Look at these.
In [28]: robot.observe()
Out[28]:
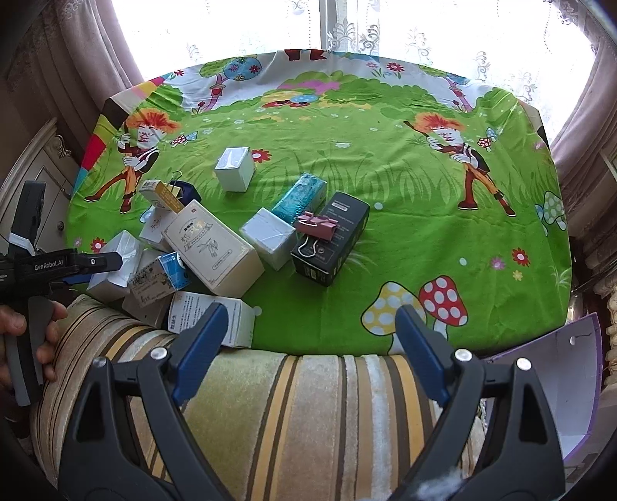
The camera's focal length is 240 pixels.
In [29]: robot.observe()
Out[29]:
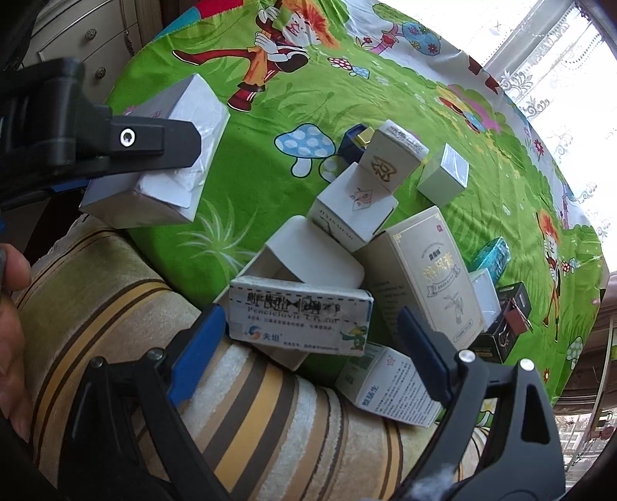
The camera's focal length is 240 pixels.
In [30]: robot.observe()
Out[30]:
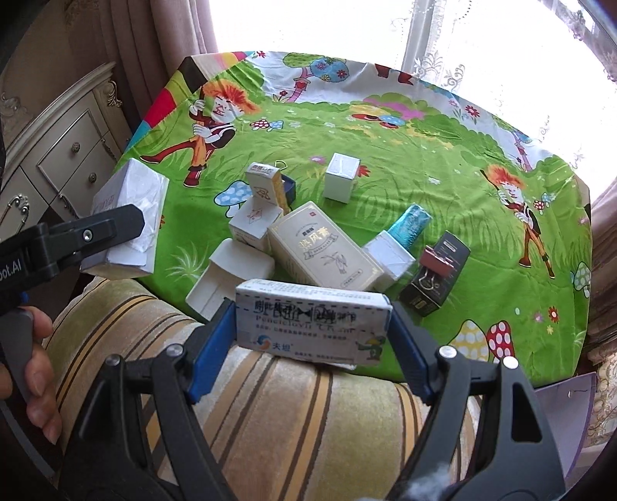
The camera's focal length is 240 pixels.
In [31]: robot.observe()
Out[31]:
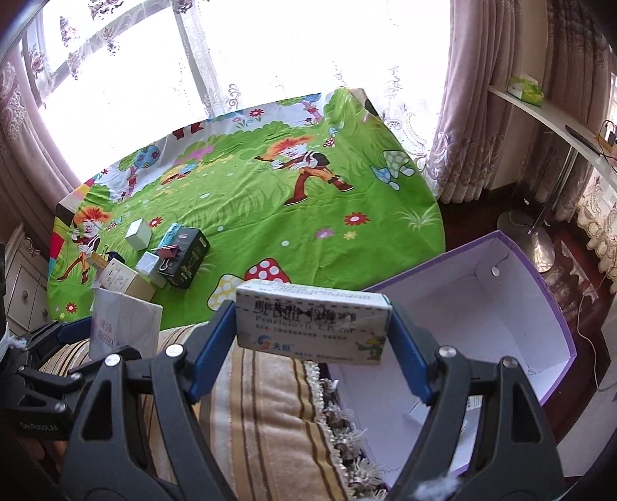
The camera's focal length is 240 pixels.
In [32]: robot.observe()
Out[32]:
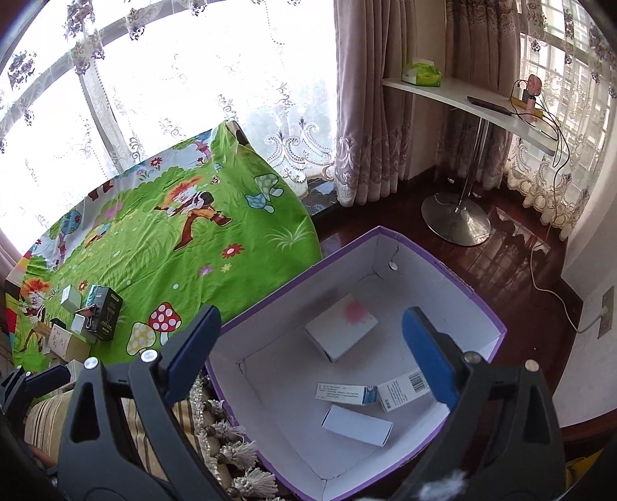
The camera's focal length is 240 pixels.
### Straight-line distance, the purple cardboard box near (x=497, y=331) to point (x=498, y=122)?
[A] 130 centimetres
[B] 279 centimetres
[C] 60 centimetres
[C] 60 centimetres

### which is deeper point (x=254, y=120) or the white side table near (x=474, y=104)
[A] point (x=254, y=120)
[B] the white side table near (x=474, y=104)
[A] point (x=254, y=120)

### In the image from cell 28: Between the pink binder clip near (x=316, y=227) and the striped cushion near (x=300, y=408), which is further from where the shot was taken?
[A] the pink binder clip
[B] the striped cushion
[A] the pink binder clip

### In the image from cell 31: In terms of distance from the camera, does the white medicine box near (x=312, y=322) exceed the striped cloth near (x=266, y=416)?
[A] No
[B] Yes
[A] No

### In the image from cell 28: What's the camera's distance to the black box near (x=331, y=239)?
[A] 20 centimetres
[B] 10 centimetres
[A] 20 centimetres

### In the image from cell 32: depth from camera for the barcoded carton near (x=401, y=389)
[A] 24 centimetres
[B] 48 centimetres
[A] 24 centimetres

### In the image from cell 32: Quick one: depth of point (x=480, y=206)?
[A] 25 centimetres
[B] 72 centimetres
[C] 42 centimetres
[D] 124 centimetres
[D] 124 centimetres

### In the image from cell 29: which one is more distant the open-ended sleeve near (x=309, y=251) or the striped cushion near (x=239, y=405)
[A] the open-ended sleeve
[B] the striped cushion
[A] the open-ended sleeve

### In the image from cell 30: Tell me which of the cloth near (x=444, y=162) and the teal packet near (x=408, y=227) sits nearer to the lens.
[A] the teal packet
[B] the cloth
[A] the teal packet

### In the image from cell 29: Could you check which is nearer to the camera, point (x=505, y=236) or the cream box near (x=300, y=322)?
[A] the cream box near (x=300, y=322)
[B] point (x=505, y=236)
[A] the cream box near (x=300, y=322)

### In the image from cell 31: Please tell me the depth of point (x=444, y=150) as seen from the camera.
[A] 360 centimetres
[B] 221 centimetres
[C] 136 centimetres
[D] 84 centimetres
[D] 84 centimetres

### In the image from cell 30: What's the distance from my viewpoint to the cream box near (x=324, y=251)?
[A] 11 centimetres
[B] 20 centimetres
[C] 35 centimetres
[B] 20 centimetres

